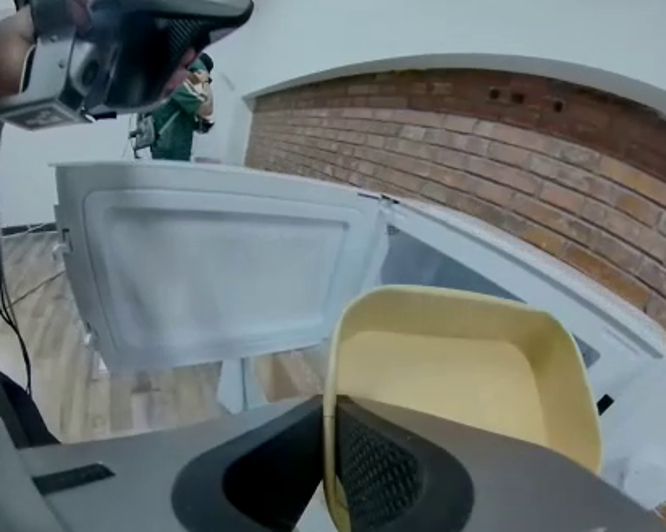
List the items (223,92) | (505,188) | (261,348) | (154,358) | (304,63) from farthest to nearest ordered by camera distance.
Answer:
(223,92)
(304,63)
(505,188)
(261,348)
(154,358)

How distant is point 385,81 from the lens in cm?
91.0

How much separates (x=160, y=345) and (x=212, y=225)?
162 mm

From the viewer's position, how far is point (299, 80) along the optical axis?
1.26 meters

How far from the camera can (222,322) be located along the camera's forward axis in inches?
11.45

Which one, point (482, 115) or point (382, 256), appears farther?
point (482, 115)

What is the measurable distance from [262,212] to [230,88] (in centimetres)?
260.8

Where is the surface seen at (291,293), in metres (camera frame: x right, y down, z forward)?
(-0.056, 0.037, 0.325)

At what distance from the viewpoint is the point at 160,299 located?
23.6cm

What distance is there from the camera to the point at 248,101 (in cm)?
212.8

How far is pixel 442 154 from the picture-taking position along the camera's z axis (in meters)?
0.75

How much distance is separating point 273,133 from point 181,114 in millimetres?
728

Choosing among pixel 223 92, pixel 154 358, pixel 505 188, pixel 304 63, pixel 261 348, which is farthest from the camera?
pixel 223 92

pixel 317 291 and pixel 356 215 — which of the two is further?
pixel 317 291

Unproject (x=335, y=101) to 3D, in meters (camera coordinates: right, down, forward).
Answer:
(0.009, -0.895, 1.192)

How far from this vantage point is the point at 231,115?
2.13 m

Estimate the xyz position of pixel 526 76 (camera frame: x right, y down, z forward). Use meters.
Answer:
(0.548, -0.551, 0.490)

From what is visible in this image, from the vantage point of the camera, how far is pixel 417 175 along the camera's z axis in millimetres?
837

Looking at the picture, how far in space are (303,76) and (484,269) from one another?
146.7 centimetres

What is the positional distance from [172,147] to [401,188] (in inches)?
71.31

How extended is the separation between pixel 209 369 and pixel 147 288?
3.528 ft

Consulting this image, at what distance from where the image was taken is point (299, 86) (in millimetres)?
1487
